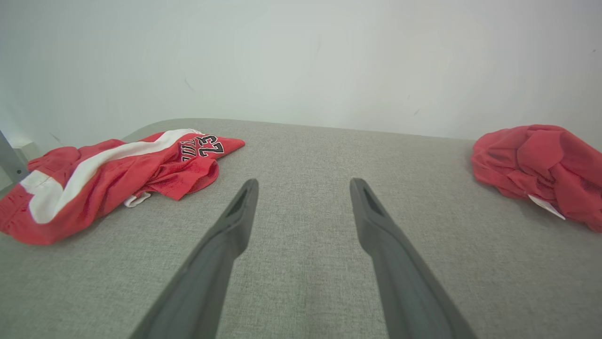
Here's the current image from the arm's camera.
Depth comparison of the surface at (431,228) and the surface at (153,103): the farther is the surface at (153,103).
The depth offset of the surface at (58,125) relative to the surface at (370,323) is 47.6 cm.
Measured from the camera, the surface at (126,37) sits behind the surface at (505,184) by 24.6 cm.
The image puts the surface at (84,175) at a depth of 21.2 cm.
Taking depth into account, the surface at (370,323) and the surface at (84,175) are 28.9 cm apart.
